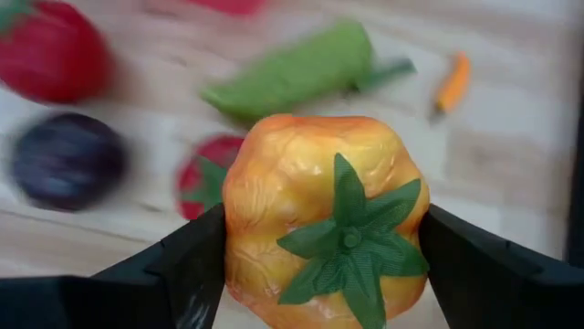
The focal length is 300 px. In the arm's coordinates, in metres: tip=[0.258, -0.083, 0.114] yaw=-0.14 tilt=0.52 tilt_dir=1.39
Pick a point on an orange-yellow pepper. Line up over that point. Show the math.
Orange-yellow pepper: pixel (278, 192)
Going straight down, the gripper lands at: (325, 216)
Offset right in the image ≈ -0.015 m
Offset up in the image ≈ 0.007 m
Image right, in the arm's axes = (cos(yaw), sin(yaw)) = (cos(-0.14), sin(-0.14)) = (0.990, -0.140)
Image up, in the arm's axes = (-sin(yaw), cos(yaw)) = (0.140, 0.990)
Move = offset right × image right + offset up × image up = -0.015 × (0.990, -0.140) + 0.007 × (0.140, 0.990) = (-0.014, 0.009) m
Goal = tip + move = (0.258, -0.083) + (-0.014, 0.009) = (0.244, -0.074) m
Length of the move = √((-0.014)² + 0.009²) = 0.017 m
Lined up before moving (within 0.02 m)? 0.017 < 0.02, so yes
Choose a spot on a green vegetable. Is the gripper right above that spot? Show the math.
Green vegetable: pixel (317, 68)
Going straight down, the gripper lands at: (325, 216)
Offset right in the image ≈ 0.005 m (as if seen from straight overhead; perspective puts the point's pixel left of the landing spot)
Offset up in the image ≈ 0.099 m
Image right, in the arm's axes = (cos(yaw), sin(yaw)) = (cos(-0.14), sin(-0.14)) = (0.990, -0.140)
Image up, in the arm's axes = (-sin(yaw), cos(yaw)) = (0.140, 0.990)
Move = offset right × image right + offset up × image up = 0.005 × (0.990, -0.140) + 0.099 × (0.140, 0.990) = (0.019, 0.097) m
Goal = tip + move = (0.258, -0.083) + (0.019, 0.097) = (0.277, 0.014) m
Length of the move = √(0.019² + 0.097²) = 0.099 m
Lined up (within 0.02 m)? 0.099 ≥ 0.02, so no
